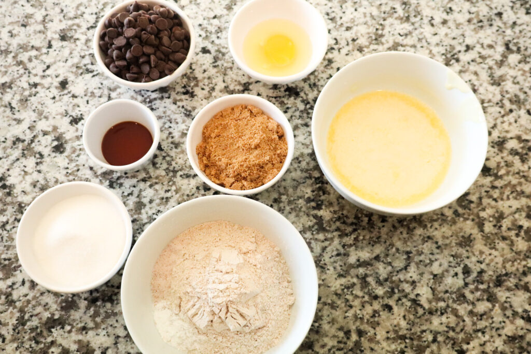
- Is the white ceramic bowl @ <423, 89>'s width under 30 centimeters?
- yes
- Is the bowl of brown sugar @ <240, 144>'s width under 20 centimeters?
- yes
- Is the bowl of egg mixture @ <399, 134>'s width under 30 centimeters?
- yes
- Is the bowl of white sugar @ <73, 237>'s width under 14 centimeters?
- yes
- What's the length of the vector from the white ceramic bowl @ <423, 89> to the bowl of egg mixture @ <399, 134> (cm)?
- 4.8 centimeters
